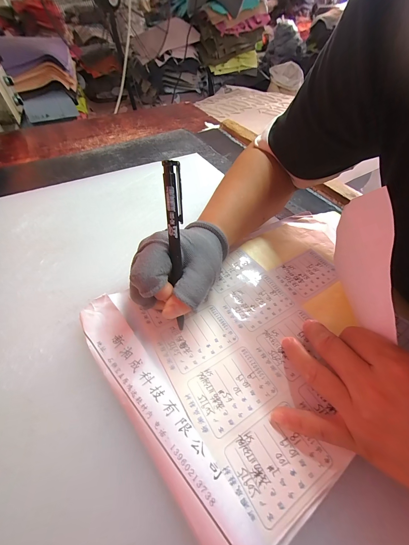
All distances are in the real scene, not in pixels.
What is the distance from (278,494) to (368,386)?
0.277 ft

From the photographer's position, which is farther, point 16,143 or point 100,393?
point 16,143

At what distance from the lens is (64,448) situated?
0.162 m

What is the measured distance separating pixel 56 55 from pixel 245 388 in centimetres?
288.0

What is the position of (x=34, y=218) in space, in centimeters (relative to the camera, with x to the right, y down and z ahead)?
(-24.2, -7.7, 33.3)

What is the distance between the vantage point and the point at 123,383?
0.585ft

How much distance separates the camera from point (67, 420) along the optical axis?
17.1 cm

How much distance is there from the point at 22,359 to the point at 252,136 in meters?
0.581

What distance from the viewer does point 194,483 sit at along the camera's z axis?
13.6 centimetres

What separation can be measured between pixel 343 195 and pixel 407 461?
361 mm

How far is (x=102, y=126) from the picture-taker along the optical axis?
2.156 feet

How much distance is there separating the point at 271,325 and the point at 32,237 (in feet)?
1.036

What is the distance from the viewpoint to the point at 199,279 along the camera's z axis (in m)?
0.184

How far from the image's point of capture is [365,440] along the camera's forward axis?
0.140 meters

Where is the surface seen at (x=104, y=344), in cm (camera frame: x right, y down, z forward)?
(-8.6, 6.2, 20.2)

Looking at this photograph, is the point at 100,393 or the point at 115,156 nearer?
the point at 100,393

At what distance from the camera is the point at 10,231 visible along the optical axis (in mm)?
316

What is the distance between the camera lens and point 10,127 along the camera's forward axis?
0.780 meters

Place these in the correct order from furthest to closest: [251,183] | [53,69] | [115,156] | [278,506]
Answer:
[53,69] > [115,156] > [251,183] > [278,506]

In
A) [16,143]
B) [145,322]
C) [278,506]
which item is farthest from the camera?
[16,143]

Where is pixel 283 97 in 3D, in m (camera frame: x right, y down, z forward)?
(0.421, -0.930, 1.242)

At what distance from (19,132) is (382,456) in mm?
933

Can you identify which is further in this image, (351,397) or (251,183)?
(251,183)
